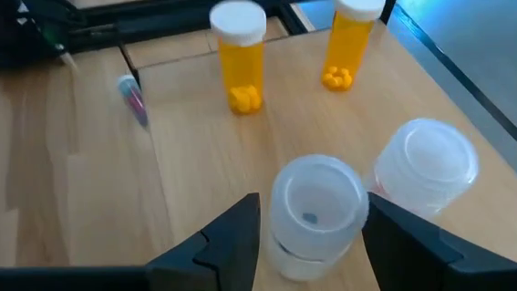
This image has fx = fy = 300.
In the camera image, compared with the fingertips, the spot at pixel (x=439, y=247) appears lower.
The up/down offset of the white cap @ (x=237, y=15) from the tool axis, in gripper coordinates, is 2.7 in up.
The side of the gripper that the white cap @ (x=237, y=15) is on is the left.
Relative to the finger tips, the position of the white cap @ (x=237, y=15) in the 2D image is higher.
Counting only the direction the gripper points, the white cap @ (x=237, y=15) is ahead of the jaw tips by 2.3 in.
